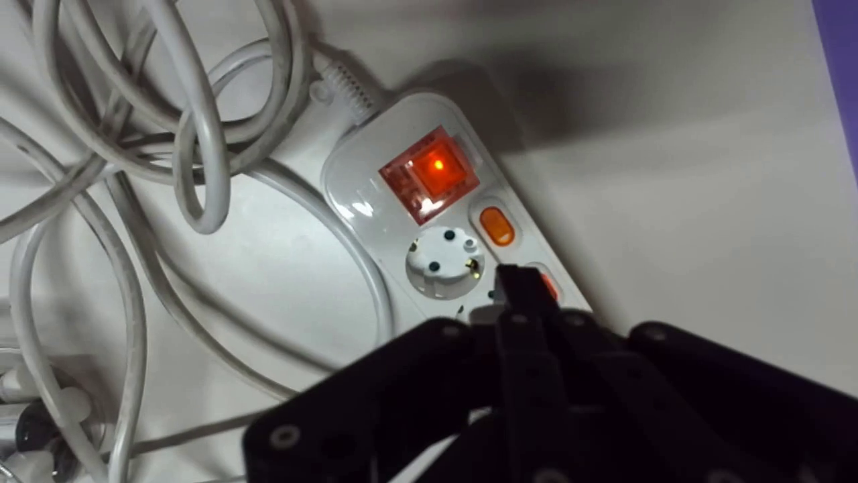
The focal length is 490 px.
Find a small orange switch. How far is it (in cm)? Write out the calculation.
Pixel: (496, 223)
Endpoints: (484, 209), (509, 243)
Size in the image = √((509 − 484)² + (243 − 209)²) = 42 px
Real size ≈ 2.1 cm
Distance from the camera = focal length × real size ÷ size in the image = 490 × 2.1 ÷ 42 = 24.5 cm
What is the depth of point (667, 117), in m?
0.261
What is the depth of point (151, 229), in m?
0.264
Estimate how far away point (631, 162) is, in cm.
26.8
